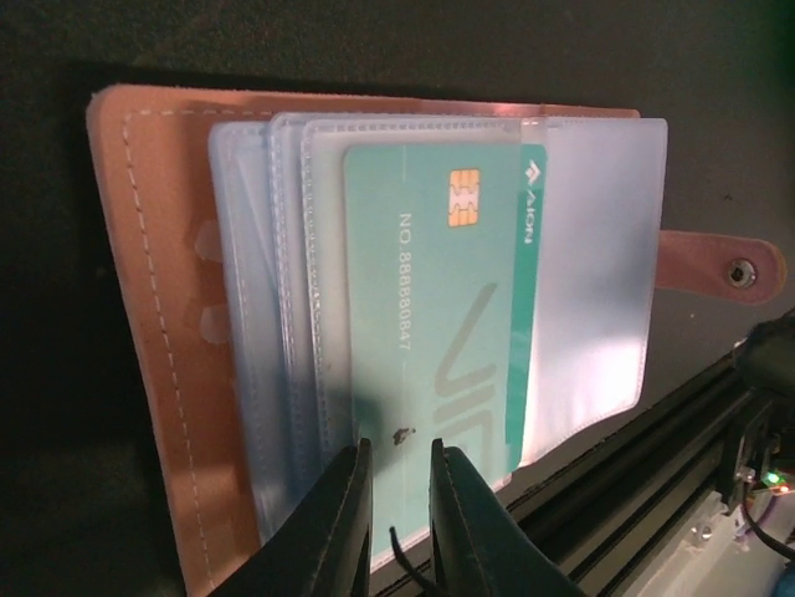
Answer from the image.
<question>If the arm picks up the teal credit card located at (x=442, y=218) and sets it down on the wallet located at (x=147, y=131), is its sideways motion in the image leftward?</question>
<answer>Yes.</answer>
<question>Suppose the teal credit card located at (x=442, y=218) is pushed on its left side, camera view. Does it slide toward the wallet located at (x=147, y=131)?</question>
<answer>No.</answer>
